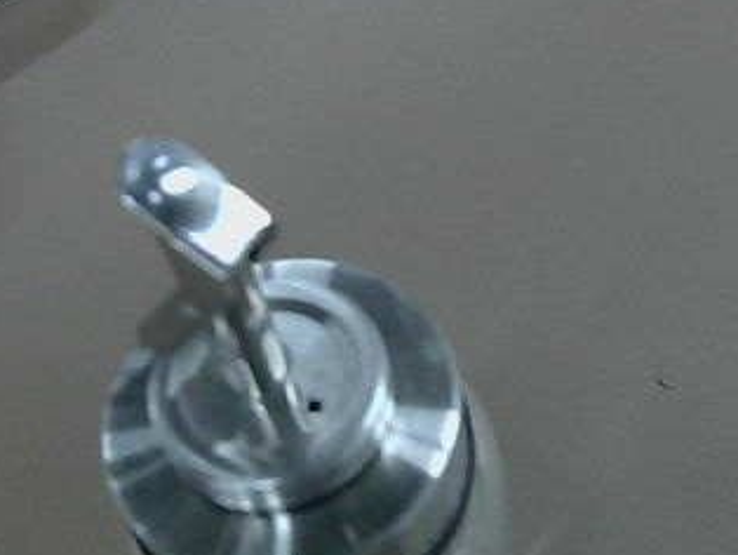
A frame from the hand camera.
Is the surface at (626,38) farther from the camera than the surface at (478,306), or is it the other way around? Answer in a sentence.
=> Between the surface at (478,306) and the surface at (626,38), the one that lies farther from the camera is the surface at (626,38).
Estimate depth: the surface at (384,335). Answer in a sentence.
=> In camera coordinates, the surface at (384,335) has a depth of 151 mm.
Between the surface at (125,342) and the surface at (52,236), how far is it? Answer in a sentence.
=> distance from the surface at (52,236) to the surface at (125,342) is roughly 57 mm
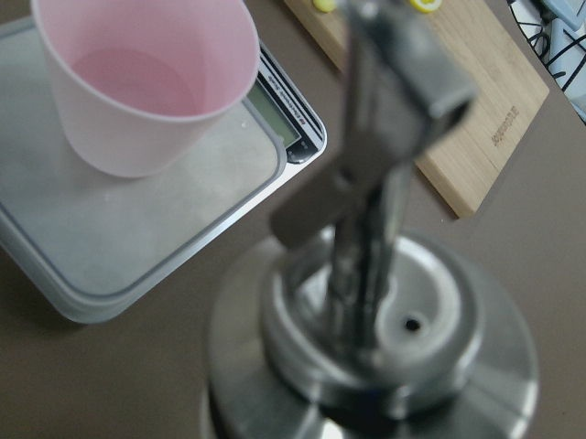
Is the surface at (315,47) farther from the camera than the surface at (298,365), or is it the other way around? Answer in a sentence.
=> Between the surface at (298,365) and the surface at (315,47), the one that lies farther from the camera is the surface at (315,47).
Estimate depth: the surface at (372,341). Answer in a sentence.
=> In camera coordinates, the surface at (372,341) has a depth of 111 mm.
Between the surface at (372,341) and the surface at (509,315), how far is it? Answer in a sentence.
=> distance from the surface at (509,315) to the surface at (372,341) is roughly 48 mm
